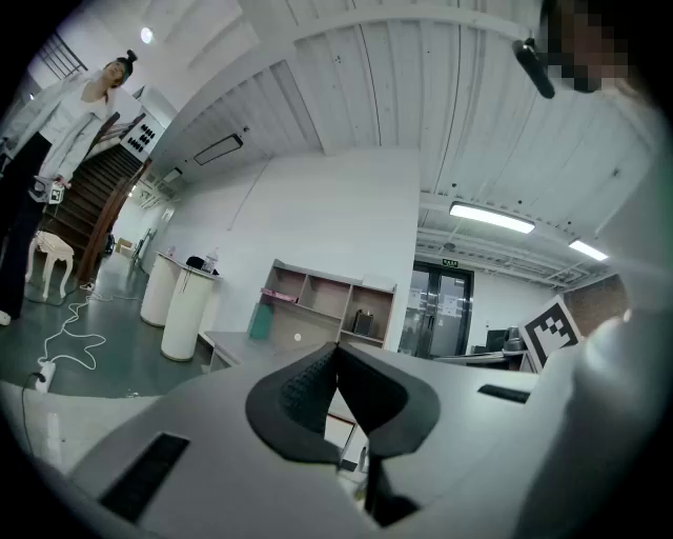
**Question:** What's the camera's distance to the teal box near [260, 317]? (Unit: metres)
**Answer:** 1.041

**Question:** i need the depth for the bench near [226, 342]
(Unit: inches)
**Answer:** 29.6

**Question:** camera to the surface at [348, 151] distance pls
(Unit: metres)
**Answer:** 1.618

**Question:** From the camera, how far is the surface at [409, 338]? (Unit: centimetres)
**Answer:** 318.2

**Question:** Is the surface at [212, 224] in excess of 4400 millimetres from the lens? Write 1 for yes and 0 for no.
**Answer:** 0

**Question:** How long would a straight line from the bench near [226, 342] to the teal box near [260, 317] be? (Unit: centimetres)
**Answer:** 31.1

